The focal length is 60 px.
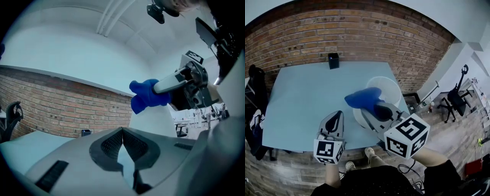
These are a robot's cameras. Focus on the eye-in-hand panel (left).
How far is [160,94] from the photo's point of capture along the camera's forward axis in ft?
0.42

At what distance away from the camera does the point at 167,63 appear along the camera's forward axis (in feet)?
4.58

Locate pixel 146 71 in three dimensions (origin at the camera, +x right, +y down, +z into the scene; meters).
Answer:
(0.713, -0.807, 1.592)

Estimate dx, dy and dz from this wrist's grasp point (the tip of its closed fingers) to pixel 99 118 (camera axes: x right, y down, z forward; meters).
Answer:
(-0.319, 0.213, 0.615)

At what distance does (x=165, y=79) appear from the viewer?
0.11 meters

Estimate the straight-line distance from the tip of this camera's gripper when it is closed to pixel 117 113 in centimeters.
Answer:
81.9

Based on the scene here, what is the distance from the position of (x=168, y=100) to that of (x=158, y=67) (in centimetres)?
214.9

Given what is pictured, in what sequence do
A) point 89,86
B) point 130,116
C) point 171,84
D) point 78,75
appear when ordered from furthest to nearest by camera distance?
point 130,116 → point 89,86 → point 78,75 → point 171,84

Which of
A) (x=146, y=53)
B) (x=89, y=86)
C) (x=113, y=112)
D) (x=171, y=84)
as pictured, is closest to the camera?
(x=171, y=84)

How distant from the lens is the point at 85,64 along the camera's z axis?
63.7 cm

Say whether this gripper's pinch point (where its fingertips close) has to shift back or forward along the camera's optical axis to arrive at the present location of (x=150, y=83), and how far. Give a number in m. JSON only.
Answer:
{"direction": "forward", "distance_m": 0.026}

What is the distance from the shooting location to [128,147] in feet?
0.28

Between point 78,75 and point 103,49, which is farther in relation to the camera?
point 103,49

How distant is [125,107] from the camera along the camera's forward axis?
1012 millimetres

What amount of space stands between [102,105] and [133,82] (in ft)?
2.40

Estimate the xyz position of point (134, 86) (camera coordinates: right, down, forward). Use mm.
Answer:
(29, -30, 142)

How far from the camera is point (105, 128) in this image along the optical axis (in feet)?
2.40

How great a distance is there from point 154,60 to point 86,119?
260.6 cm

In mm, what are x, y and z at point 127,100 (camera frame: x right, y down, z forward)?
(82, 41, 1071)

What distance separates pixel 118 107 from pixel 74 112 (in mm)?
623

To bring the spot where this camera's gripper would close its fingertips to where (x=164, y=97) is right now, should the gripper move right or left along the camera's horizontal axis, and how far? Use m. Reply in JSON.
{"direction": "right", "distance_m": 0.096}

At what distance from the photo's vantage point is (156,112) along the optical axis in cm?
16.9

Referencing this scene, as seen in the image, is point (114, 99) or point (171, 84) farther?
point (114, 99)

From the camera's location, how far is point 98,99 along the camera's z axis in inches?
30.69

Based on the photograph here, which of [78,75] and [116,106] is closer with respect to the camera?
[78,75]

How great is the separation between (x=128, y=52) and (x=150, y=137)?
5.929 feet

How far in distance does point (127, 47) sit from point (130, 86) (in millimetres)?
1984
